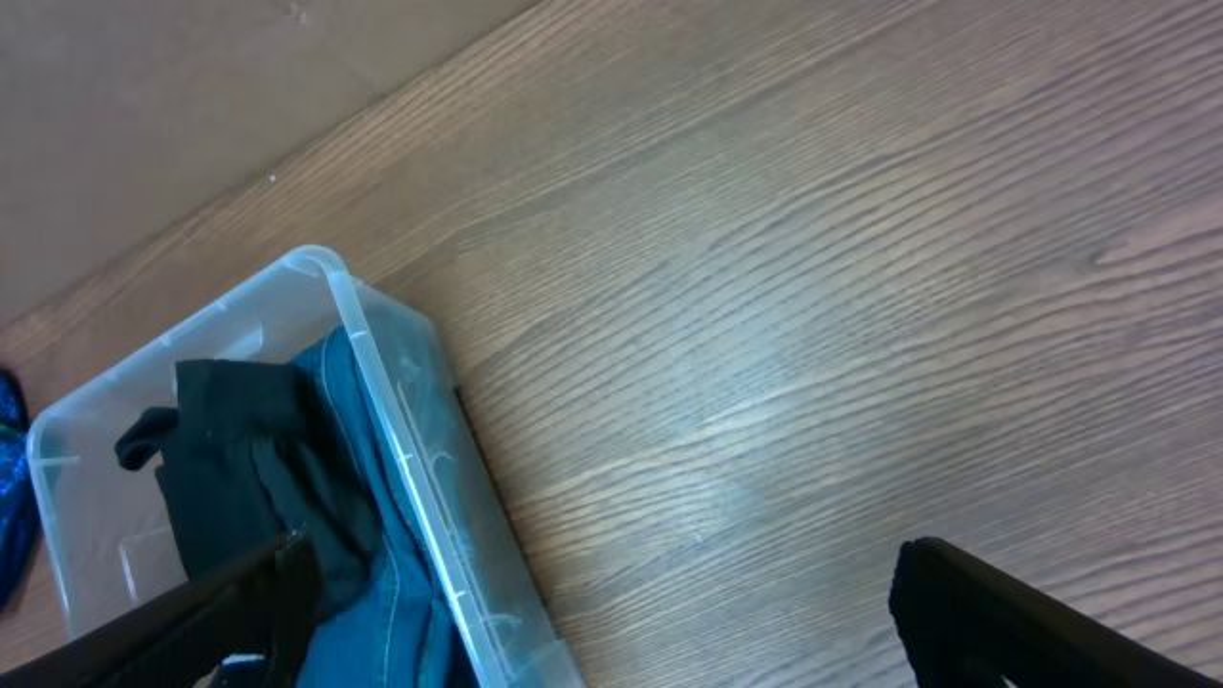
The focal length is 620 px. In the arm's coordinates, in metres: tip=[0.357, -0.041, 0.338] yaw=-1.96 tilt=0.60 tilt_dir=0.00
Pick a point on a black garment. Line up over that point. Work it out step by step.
Black garment: at (257, 480)
Going straight down, the gripper lands at: (736, 453)
Error right in the picture ~ -0.299 m
Error up in the picture ~ -0.018 m
Picture right, in the arm's axes = (cos(yaw), sin(yaw)) = (cos(-1.96), sin(-1.96)) = (-0.379, -0.925)
Picture up, in the arm's axes = (-sin(yaw), cos(yaw)) = (0.925, -0.379)
Move = error right * picture right + error up * picture up = -0.299 * (-0.379, -0.925) + (-0.018) * (0.925, -0.379) = (0.097, 0.283) m
New position = tip + move = (0.357, -0.041) + (0.097, 0.283) = (0.454, 0.242) m
Length of the move = sqrt(0.097**2 + 0.283**2) = 0.299 m
Lined up before the move (within 0.02 m)? 0.299 >= 0.02, so no
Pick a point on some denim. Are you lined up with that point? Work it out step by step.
Denim: at (388, 643)
Going straight down, the gripper lands at: (736, 453)
Error right in the picture ~ -0.223 m
Error up in the picture ~ -0.125 m
Picture right, in the arm's axes = (cos(yaw), sin(yaw)) = (cos(-1.96), sin(-1.96)) = (-0.379, -0.925)
Picture up, in the arm's axes = (-sin(yaw), cos(yaw)) = (0.925, -0.379)
Move = error right * picture right + error up * picture up = -0.223 * (-0.379, -0.925) + (-0.125) * (0.925, -0.379) = (-0.031, 0.254) m
New position = tip + move = (0.357, -0.041) + (-0.031, 0.254) = (0.326, 0.213) m
Length of the move = sqrt((-0.031)**2 + 0.254**2) = 0.256 m
Lined up (within 0.02 m)? 0.256 >= 0.02, so no
